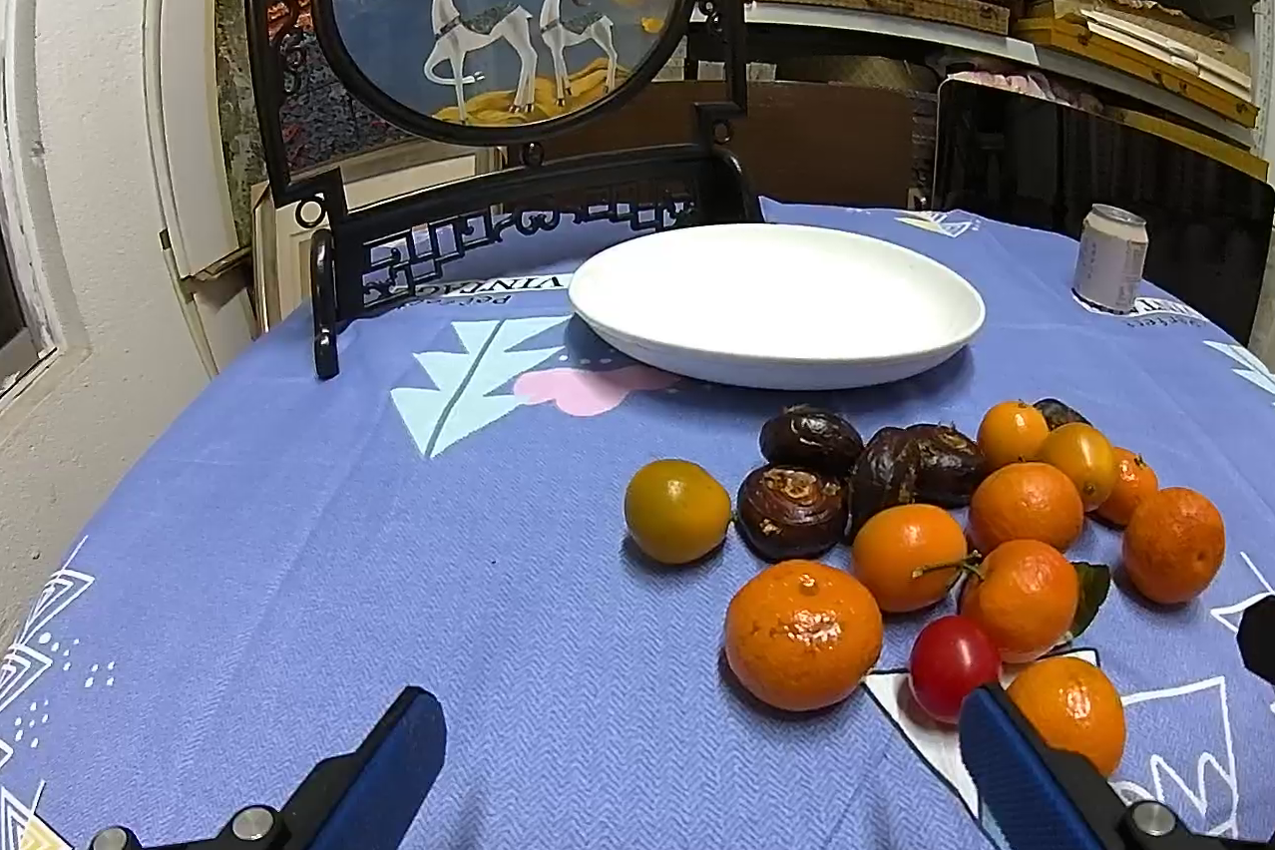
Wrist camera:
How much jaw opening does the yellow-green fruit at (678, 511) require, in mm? 37 mm.
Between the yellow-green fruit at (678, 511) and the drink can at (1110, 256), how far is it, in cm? 47.5 cm.
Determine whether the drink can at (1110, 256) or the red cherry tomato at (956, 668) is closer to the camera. The red cherry tomato.
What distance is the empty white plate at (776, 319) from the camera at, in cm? 37.4 cm.
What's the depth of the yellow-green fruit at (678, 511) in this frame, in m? 0.204 m.
